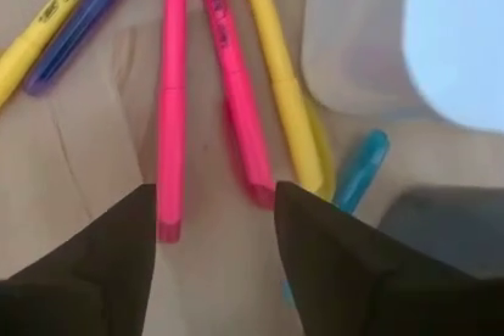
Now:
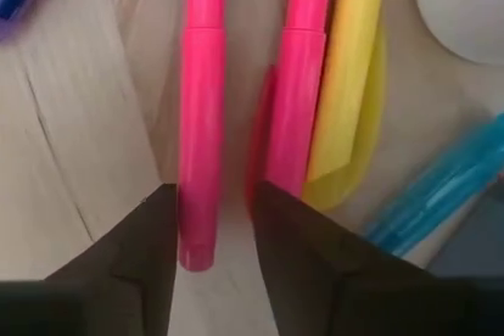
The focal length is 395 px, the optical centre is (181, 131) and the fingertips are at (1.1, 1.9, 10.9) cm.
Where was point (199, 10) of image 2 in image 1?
[171, 77]
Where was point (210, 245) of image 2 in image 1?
[178, 225]
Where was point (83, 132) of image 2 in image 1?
[91, 153]
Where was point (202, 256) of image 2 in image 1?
[174, 232]
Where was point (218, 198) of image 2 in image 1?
[184, 191]
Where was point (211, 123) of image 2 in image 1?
[178, 145]
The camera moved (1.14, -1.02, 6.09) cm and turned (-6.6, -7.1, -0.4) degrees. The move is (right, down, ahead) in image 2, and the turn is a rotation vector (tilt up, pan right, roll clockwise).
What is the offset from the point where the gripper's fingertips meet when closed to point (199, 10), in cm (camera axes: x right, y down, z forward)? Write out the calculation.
Match in image 1: (171, 77)
Lens distortion: small
Corrected for the turn = (171, 77) rotated by (6.6, 7.1, 0.4) degrees = (221, 29)
Shift in x = 221 - 199 = 22 px
Pixels from centre = 221 - 181 = 40 px
Depth = (focal length * move right - pixels from centre * move ahead) / shift = (395 * 1.14 - 40 * 6.09) / 22 = (450.3 - 243.6) / 22 = 206.7 / 22 = 9.4 cm
Right of the camera = (x - centre x) * depth / focal length = (199 - 181) * 9.4 / 395 = 0.4 cm
Down from the camera = (y - centre y) * depth / focal length = (10 - 131) * 9.4 / 395 = -2.9 cm
From the fingertips = (right, down, depth) - fingertips = (0.4, -2.9, 9.4) - (1.1, 1.9, 10.9) = (-0.7, -4.8, -1.5) cm
Would closing now pinch that exact spot? no
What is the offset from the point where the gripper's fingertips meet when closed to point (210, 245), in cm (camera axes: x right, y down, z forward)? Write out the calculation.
Match in image 1: (178, 225)
Lens distortion: small
Corrected for the turn = (178, 225) rotated by (6.6, 7.1, 0.4) degrees = (226, 179)
Shift in y = 179 - 245 = -66 px
Pixels from centre = 179 - 131 = 48 px
Depth = (focal length * move down - pixels from centre * move ahead) / shift = (395 * (-1.02) - 48 * 6.09) / (-66) = (-402.9 - 292.32) / (-66) = -695.22 / (-66) = 10.5 cm
Right of the camera = (x - centre x) * depth / focal length = (210 - 181) * 10.5 / 395 = 0.8 cm
Down from the camera = (y - centre y) * depth / focal length = (245 - 131) * 10.5 / 395 = 3.0 cm
From the fingertips = (right, down, depth) - fingertips = (0.8, 3.0, 10.5) - (1.1, 1.9, 10.9) = (-0.3, 1.1, -0.4) cm
Would closing now pinch that exact spot? yes
